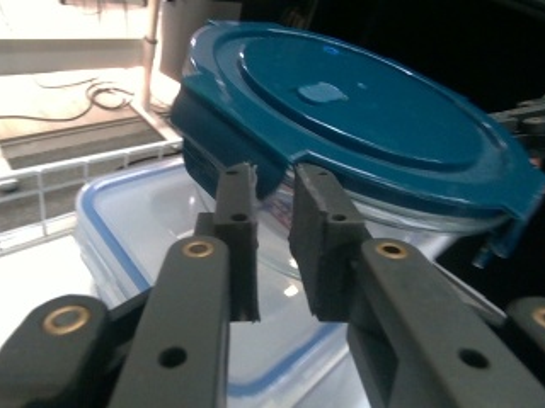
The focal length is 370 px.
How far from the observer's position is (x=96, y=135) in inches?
66.92

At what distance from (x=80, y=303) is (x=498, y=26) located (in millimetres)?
1230

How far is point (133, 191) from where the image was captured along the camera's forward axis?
0.177m

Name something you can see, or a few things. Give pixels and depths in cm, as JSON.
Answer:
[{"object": "box", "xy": [143, 247], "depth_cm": 15.4}]

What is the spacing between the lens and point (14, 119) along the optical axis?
1.582 m

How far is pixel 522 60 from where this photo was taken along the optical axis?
3.248 feet

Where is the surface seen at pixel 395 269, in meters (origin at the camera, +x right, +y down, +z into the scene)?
(0.023, 0.012, 0.070)

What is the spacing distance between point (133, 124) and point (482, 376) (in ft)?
6.561

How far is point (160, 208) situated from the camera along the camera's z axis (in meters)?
0.175

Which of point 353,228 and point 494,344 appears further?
point 353,228

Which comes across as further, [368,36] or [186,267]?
[368,36]

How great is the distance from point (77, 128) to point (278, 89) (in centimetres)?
183.1

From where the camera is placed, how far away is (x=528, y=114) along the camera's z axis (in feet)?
0.756

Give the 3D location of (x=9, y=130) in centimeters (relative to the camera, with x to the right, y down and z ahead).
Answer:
(-114.1, -32.1, 152.1)

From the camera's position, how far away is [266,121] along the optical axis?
0.413 ft

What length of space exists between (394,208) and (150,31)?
6.106ft

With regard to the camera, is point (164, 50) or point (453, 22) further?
point (164, 50)

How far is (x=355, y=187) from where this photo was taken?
120 mm
